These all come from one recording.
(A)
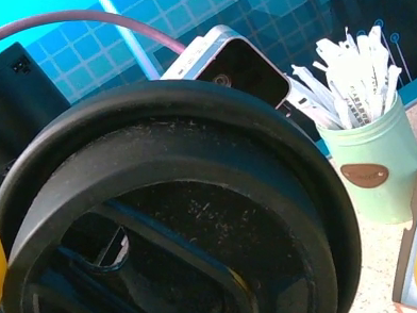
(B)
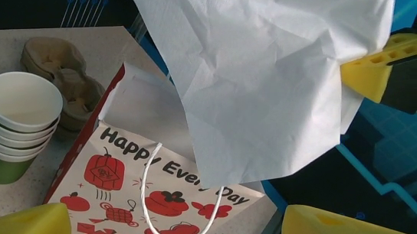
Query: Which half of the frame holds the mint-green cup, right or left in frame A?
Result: right
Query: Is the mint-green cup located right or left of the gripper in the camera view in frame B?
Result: left
